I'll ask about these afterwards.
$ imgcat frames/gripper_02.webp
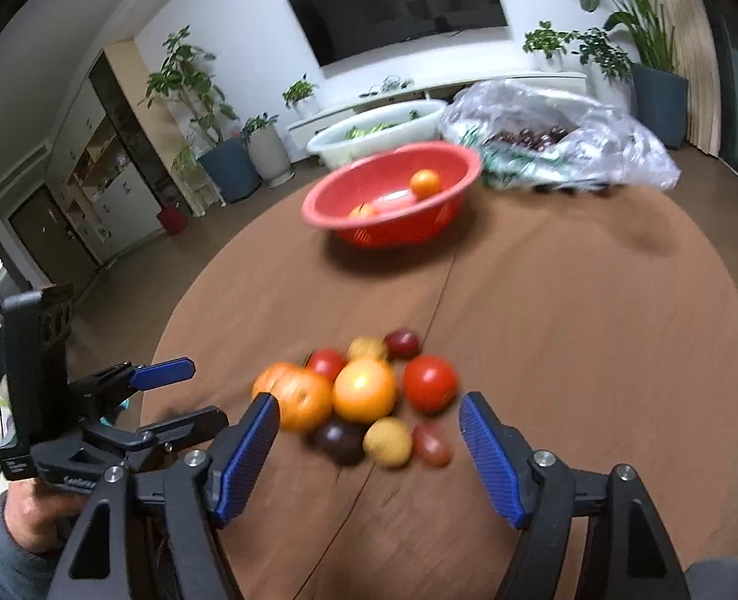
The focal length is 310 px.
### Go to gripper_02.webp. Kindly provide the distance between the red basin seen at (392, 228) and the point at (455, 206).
2.7in.

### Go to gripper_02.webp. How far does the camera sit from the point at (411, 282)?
10.4in.

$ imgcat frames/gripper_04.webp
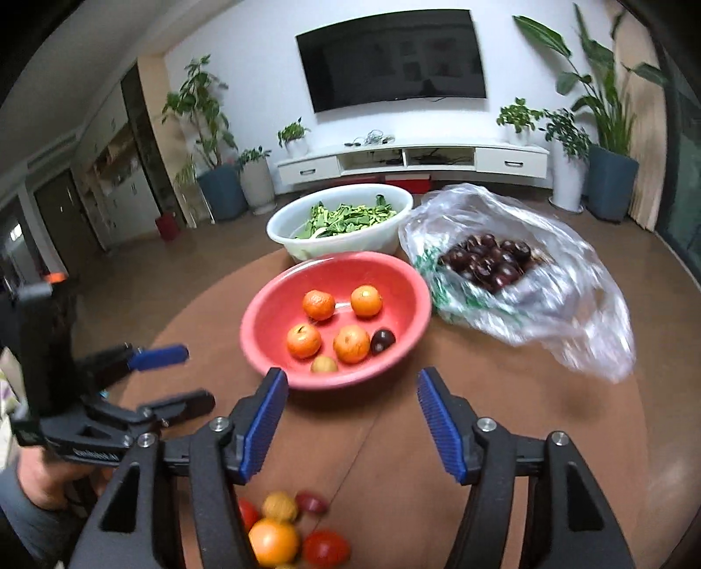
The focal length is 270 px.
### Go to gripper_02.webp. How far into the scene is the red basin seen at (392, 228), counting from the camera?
10.3in.

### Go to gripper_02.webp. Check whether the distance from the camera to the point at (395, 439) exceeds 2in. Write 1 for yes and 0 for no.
1

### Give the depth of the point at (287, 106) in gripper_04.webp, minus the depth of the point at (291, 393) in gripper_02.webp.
62.5in.

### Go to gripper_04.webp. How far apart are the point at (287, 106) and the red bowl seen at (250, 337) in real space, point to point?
90.7in.

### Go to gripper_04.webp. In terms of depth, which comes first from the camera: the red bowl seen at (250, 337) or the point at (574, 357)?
The point at (574, 357).

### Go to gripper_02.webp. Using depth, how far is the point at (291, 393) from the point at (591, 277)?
9.2in.

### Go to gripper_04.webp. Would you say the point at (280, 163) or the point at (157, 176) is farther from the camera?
The point at (157, 176).

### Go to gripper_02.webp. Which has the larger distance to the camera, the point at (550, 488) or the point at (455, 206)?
The point at (455, 206).

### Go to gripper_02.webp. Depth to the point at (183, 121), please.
89.0in.

